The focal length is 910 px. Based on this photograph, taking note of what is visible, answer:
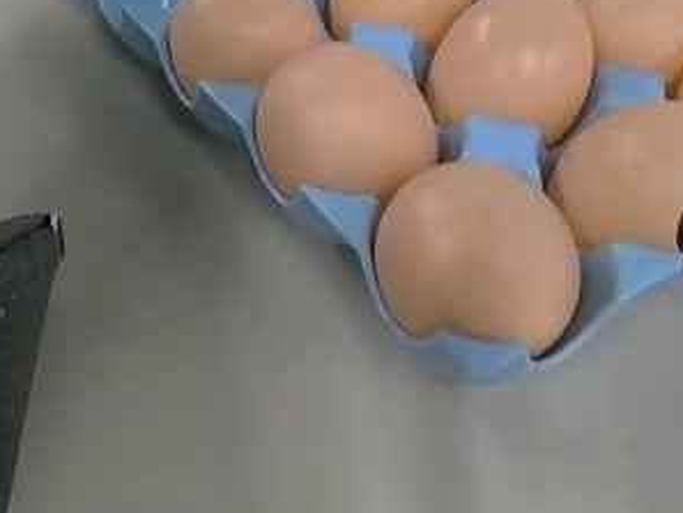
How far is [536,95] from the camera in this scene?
0.761 ft

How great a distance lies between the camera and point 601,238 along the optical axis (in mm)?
207

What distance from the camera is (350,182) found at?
0.695 feet

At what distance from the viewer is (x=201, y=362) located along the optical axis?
0.684 ft

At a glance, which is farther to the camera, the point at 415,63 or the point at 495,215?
the point at 415,63

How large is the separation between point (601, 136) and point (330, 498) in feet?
0.346

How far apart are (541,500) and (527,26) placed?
11.9cm

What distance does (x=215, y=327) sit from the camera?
217mm

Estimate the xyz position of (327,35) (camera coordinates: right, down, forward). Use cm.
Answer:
(-0.5, -6.7, 26.7)

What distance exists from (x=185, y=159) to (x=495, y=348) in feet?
0.393

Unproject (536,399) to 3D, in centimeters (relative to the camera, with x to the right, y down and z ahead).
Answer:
(4.3, 3.1, 20.9)

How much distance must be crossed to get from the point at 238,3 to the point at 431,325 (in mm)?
104

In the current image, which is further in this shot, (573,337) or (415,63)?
(415,63)

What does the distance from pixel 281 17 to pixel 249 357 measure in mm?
91

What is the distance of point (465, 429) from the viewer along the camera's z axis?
201 mm

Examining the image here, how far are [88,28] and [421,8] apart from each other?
121mm

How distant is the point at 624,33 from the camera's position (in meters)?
0.250

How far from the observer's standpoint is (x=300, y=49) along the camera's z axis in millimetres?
238

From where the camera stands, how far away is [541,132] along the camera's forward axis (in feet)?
0.765

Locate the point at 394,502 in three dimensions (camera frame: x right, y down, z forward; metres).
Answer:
(0.010, 0.048, 0.187)
